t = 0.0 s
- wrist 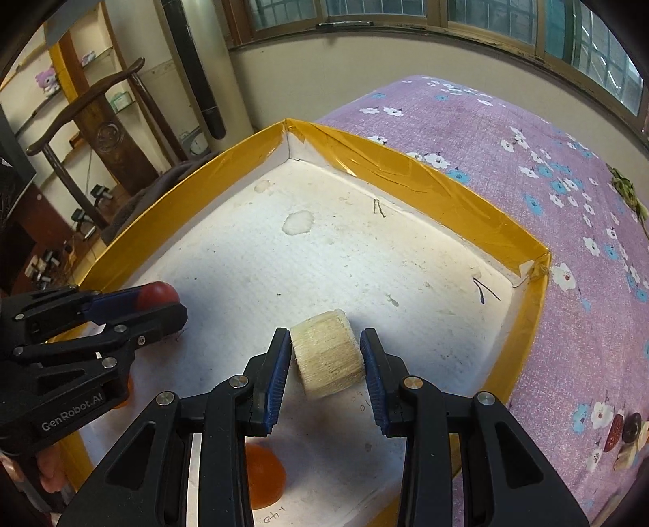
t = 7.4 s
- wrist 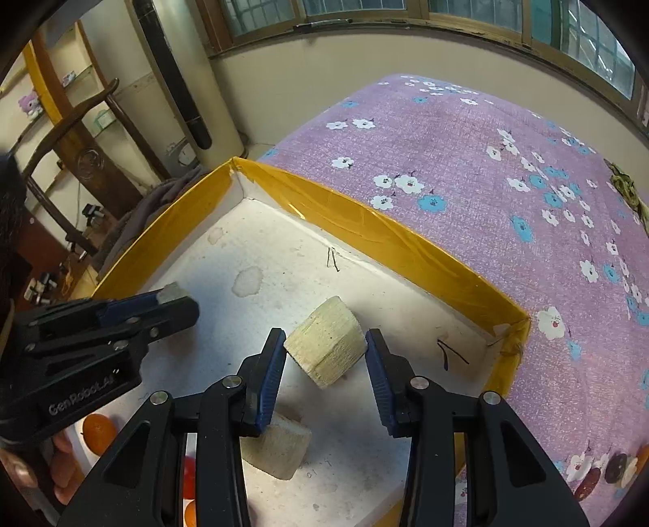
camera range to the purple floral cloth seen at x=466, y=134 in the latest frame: 22.3 cm.
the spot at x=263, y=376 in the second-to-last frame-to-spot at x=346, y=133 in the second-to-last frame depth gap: 8.2 cm.
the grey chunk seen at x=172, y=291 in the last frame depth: 14.1 cm.
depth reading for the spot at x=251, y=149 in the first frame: 18.2 cm.
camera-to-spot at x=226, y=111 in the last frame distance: 137.1 cm.
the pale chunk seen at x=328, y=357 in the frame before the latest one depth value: 9.7 cm.
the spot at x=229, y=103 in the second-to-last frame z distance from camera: 131.8 cm.
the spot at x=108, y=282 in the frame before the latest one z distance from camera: 14.0 cm.
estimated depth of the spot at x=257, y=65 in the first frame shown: 120.2 cm.
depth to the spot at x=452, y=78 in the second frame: 68.9 cm.
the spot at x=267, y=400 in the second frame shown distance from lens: 7.5 cm.
